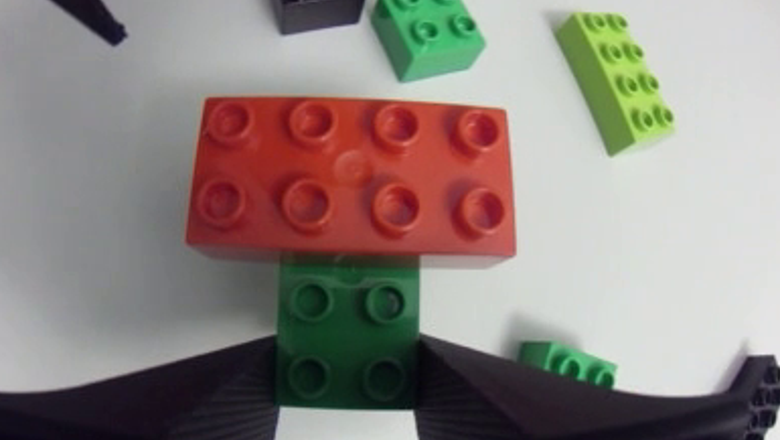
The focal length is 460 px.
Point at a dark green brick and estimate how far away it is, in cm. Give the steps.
Pixel: (353, 323)
Edge pixels: (276, 332), (418, 332)
Size in the image = 418 - 276 = 142 px
True size ~ 3.1 cm
Distance = focal length * true size / size in the image = 460 * 3.1 / 142 = 10.0 cm
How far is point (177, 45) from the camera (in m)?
0.157
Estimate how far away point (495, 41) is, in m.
0.180
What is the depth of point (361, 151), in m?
0.086
